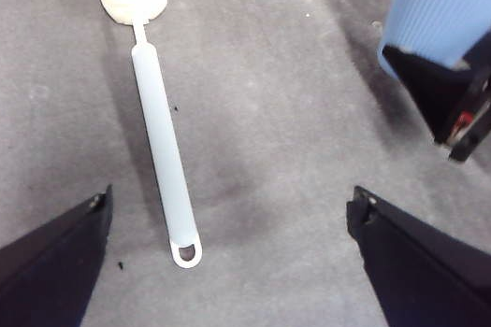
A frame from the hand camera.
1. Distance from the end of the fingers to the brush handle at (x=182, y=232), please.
16.0 centimetres
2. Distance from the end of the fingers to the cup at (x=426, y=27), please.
23.1 centimetres
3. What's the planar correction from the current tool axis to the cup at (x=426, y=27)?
13.5 centimetres to the right; 2.6 centimetres up
